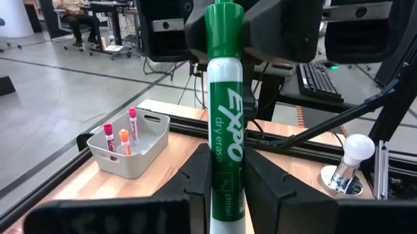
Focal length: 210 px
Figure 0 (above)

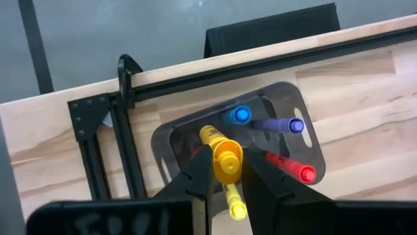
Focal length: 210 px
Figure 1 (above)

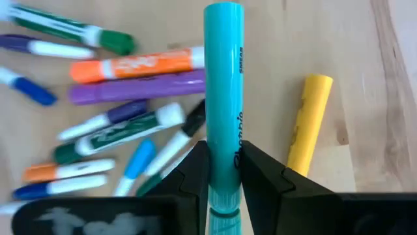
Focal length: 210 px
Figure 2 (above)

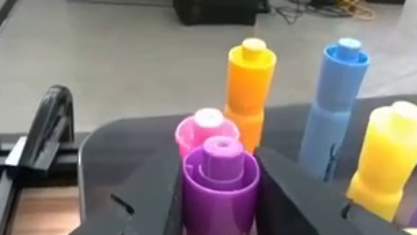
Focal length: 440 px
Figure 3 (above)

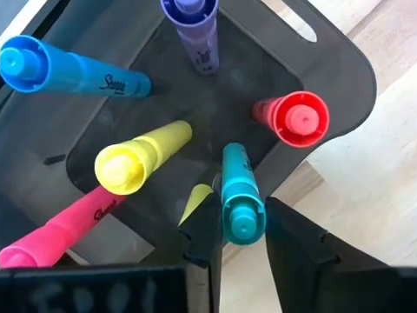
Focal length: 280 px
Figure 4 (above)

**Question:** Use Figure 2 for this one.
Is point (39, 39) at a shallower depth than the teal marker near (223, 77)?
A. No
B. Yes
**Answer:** A

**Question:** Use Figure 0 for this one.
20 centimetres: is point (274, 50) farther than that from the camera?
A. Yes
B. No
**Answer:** B

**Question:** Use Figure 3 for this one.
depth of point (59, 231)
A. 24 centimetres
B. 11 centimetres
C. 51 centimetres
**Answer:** A

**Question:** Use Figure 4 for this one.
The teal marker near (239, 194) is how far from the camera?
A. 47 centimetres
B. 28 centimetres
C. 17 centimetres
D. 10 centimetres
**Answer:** D

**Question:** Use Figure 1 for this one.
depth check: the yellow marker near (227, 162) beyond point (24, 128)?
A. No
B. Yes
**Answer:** A

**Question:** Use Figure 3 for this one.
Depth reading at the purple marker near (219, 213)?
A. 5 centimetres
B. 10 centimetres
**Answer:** B

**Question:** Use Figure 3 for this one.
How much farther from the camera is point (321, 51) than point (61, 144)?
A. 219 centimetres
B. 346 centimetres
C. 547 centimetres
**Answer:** A

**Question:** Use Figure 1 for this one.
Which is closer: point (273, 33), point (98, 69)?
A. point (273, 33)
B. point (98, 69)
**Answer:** A

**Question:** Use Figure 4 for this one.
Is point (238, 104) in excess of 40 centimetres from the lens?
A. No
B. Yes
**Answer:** A

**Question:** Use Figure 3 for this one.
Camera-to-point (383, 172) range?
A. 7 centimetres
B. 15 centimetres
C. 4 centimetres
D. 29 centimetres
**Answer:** B

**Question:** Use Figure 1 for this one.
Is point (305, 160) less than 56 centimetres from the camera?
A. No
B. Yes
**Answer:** B

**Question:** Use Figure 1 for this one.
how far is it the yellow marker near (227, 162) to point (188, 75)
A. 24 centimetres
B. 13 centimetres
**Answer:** A

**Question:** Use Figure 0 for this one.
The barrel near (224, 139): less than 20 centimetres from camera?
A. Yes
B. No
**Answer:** A

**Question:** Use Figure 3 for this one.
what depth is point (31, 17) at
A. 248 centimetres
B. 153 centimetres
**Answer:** A

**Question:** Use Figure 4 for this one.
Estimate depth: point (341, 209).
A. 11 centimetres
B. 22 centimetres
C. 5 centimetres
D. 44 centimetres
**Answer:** B

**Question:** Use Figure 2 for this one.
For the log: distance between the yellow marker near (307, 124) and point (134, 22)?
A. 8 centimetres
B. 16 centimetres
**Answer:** B

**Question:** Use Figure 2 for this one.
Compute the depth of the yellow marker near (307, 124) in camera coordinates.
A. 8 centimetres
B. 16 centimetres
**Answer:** B

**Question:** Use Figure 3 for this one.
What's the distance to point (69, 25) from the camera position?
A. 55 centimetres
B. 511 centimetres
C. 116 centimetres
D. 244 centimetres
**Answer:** D

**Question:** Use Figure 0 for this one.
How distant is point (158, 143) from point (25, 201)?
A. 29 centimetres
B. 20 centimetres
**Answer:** A

